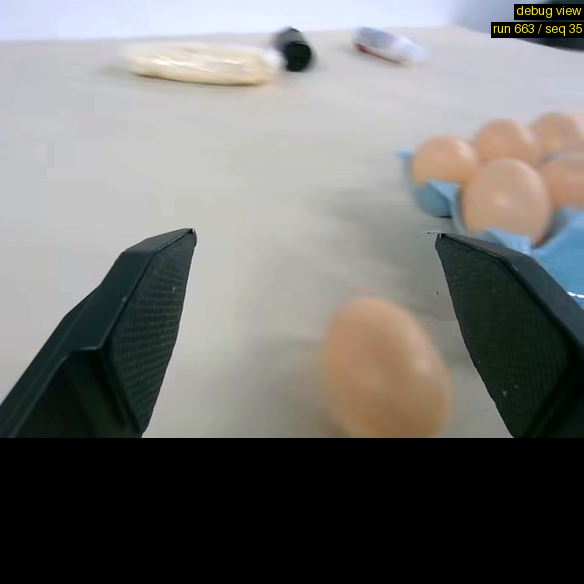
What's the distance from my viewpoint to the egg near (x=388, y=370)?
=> 4.1in.
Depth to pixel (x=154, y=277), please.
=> 2.9in.
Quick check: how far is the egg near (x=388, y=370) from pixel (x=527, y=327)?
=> 1.9in.
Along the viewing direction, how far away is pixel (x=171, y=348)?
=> 3.3in.
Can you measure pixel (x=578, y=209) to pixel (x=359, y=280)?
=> 4.4in.
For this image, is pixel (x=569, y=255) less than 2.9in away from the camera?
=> No.
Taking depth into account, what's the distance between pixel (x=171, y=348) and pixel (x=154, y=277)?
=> 0.8in.
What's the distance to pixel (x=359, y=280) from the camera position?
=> 6.6in.
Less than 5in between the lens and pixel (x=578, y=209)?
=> No.
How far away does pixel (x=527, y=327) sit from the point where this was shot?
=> 2.5in.
